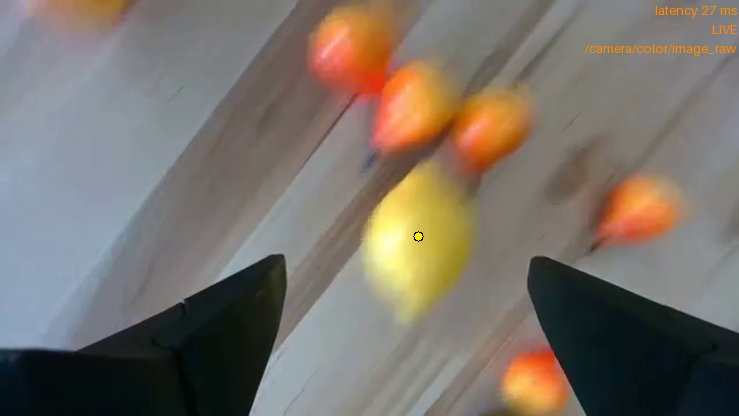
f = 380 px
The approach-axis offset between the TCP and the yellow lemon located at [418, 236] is 36 mm.
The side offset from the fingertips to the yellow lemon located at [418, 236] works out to 8 mm right.
